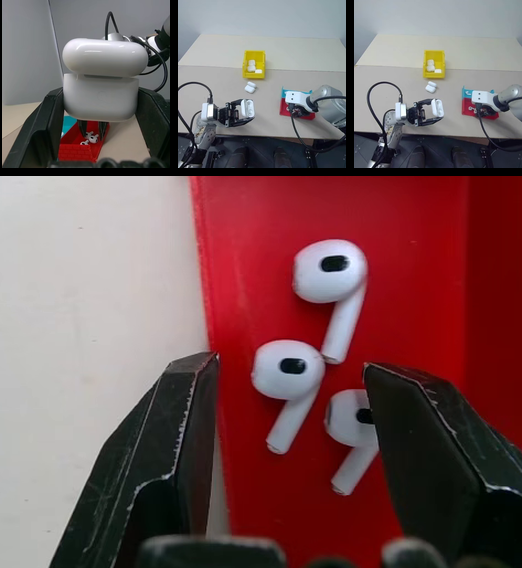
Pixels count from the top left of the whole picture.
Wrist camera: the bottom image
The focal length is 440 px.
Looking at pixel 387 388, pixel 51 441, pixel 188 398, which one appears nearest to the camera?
pixel 188 398

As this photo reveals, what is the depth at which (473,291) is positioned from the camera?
10.9 centimetres

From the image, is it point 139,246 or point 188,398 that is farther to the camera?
point 139,246

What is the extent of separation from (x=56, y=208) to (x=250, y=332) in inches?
2.27

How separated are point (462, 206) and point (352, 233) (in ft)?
0.093

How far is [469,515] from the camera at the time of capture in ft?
0.211

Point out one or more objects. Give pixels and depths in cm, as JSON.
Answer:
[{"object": "earbuds", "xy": [292, 370], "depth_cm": 10.4}, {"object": "red tray", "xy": [245, 212], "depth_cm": 10.4}]

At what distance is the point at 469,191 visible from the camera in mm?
105

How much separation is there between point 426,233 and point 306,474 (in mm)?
71

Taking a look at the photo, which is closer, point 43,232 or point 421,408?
point 421,408

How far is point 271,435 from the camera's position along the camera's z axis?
0.116m

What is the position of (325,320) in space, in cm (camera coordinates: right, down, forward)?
(1.7, -1.4, 11.2)

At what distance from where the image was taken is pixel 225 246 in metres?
0.106

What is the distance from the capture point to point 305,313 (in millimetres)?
112

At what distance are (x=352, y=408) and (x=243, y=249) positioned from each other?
4.8 cm

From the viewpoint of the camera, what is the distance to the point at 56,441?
0.121m

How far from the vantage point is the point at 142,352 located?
0.379 ft

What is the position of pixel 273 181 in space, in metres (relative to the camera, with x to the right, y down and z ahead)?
(0.003, -0.046, 0.102)
